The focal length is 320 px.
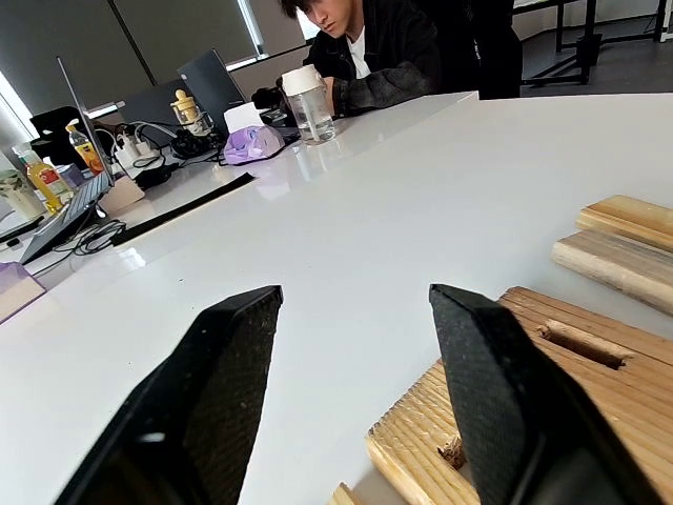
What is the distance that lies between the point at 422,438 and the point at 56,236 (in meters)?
0.799

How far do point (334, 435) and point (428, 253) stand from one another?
185 millimetres

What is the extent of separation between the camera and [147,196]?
0.794 metres

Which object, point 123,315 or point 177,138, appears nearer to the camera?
point 123,315

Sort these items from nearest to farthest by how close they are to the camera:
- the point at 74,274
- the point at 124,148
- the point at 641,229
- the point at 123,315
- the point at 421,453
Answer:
1. the point at 421,453
2. the point at 641,229
3. the point at 123,315
4. the point at 74,274
5. the point at 124,148

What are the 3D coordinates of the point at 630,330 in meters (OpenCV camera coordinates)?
(0.145, 0.030, 0.161)

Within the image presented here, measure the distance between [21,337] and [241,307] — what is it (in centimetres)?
48.4

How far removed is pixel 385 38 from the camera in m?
0.883

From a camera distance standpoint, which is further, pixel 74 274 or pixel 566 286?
pixel 74 274

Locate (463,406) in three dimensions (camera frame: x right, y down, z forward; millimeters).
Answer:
(29, 33, 78)

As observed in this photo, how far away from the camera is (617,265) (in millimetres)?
206

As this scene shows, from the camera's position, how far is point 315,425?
0.195m

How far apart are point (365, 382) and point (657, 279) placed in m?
0.187

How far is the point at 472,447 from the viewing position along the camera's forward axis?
74mm

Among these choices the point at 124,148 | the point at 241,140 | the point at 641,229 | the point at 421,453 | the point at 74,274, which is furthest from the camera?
the point at 124,148

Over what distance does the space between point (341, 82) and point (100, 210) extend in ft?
2.222

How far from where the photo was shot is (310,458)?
18.0 centimetres

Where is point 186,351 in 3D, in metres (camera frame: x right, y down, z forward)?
(-0.031, 0.016, 0.063)

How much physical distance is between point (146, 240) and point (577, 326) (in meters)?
0.598

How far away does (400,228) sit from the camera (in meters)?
0.356

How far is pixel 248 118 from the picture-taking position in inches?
29.87

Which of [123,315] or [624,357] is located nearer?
[624,357]

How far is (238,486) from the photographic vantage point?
70 millimetres
